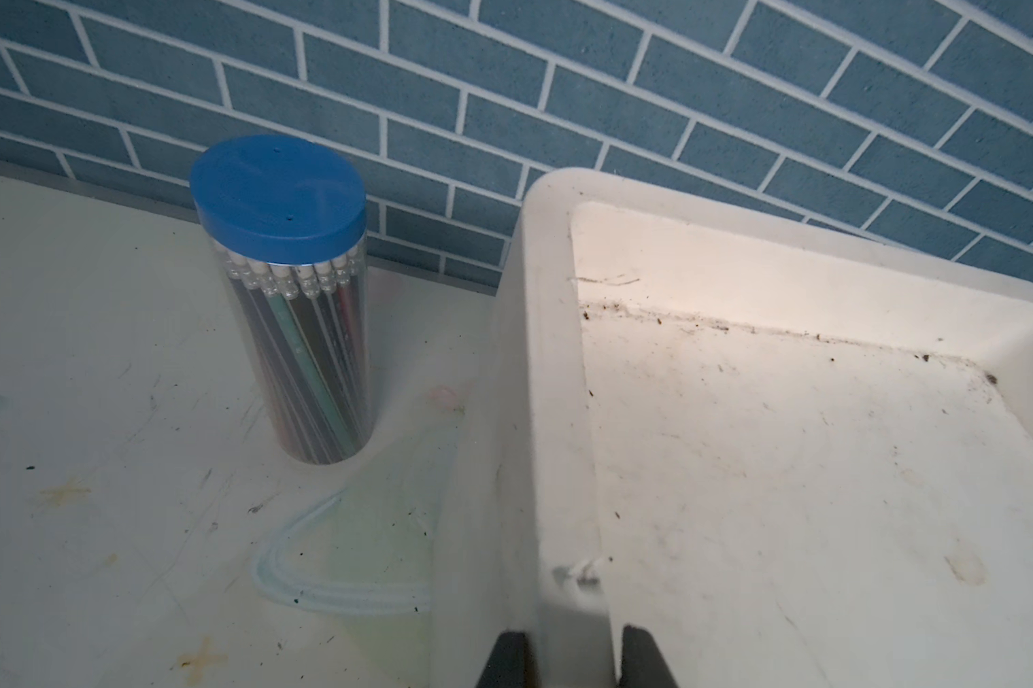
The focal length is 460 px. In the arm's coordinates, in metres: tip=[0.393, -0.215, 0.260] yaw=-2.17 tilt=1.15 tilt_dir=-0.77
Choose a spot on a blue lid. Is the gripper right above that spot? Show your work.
Blue lid: pixel (277, 191)
Spot straight below the gripper: (574, 637)
Error right in the image: about -0.119 m
Error up in the image: about 0.165 m
Image right, in the arm's axes = (cos(yaw), sin(yaw)) = (cos(-2.17), sin(-2.17)) = (-0.564, -0.826)
Image up, in the arm's axes = (-sin(yaw), cos(yaw)) = (0.826, -0.564)
Move = error right * image right + error up * image up = -0.119 * (-0.564, -0.826) + 0.165 * (0.826, -0.564) = (0.203, 0.005) m
New position = tip + move = (0.393, -0.215) + (0.203, 0.005) = (0.596, -0.210) m
Distance to move = sqrt(0.203^2 + 0.005^2) = 0.203 m
Lined up (within 0.02 m)? 0.203 >= 0.02, so no
